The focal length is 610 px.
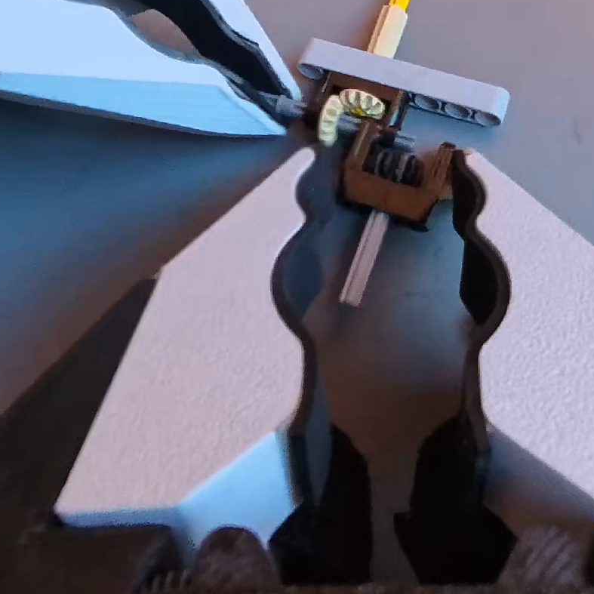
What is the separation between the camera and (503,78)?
148 mm

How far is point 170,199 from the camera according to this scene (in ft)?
0.549

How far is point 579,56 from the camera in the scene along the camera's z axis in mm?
143

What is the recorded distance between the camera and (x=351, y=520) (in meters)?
0.145

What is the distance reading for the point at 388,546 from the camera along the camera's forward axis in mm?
142

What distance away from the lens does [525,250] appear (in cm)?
9.5
